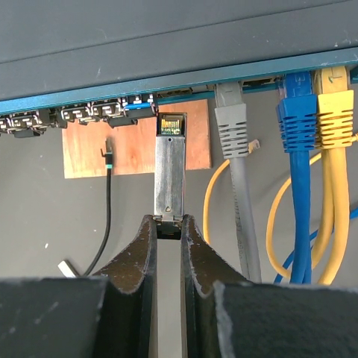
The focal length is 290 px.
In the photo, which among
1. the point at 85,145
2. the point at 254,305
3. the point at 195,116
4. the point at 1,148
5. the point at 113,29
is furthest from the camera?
the point at 1,148

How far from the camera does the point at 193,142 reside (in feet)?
1.314

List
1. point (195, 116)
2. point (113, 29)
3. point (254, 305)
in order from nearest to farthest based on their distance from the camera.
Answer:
point (254, 305) < point (113, 29) < point (195, 116)

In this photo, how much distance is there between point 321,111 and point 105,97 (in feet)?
0.292

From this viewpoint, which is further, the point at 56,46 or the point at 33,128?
the point at 33,128

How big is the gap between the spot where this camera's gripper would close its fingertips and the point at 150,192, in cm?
27.8

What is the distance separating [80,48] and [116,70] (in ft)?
0.061

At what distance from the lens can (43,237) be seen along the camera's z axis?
1.530 feet

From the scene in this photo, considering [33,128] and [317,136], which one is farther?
[33,128]

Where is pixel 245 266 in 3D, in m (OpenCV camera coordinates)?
(0.035, 0.046, 0.151)

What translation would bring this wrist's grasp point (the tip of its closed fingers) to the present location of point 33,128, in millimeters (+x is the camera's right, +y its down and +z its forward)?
(-71, -47, 1)

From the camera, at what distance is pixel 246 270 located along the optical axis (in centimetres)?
15.2

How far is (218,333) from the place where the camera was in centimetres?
3.1

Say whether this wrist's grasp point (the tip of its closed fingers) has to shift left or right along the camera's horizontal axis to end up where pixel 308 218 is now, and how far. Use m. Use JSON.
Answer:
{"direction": "right", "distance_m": 0.062}

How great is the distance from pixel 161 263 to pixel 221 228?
1.069ft

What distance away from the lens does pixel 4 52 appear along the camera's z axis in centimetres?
12.4

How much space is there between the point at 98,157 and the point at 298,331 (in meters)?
0.424

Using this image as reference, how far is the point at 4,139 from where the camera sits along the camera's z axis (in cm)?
48.0

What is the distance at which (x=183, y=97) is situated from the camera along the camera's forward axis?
148 mm

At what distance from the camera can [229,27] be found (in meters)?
0.108

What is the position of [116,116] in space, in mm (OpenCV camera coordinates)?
(-30, -30, 139)

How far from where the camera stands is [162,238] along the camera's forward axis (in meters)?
0.108

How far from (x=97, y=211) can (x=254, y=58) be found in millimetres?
381

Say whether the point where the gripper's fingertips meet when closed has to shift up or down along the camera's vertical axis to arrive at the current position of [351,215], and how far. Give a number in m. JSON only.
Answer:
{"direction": "down", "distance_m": 0.024}

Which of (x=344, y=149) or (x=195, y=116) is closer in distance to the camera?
(x=344, y=149)

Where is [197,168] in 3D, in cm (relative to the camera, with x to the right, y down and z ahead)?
(2.5, -1.4, 40.1)

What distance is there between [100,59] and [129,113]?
2.4 cm
